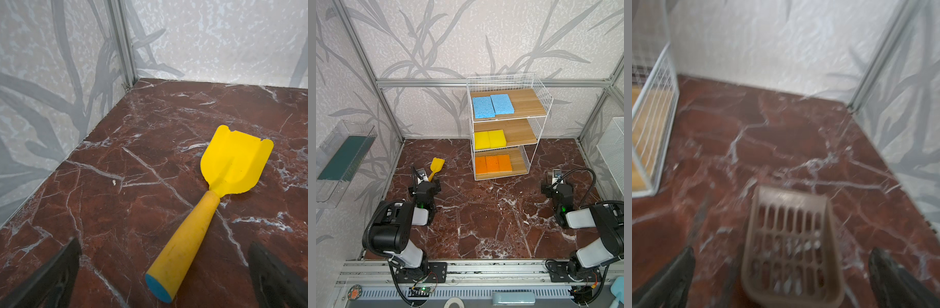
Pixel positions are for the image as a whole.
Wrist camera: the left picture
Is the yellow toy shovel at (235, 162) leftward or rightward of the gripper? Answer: right
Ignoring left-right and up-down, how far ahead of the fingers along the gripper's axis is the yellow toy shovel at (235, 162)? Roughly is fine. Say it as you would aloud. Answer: one hundred twenty-three millimetres
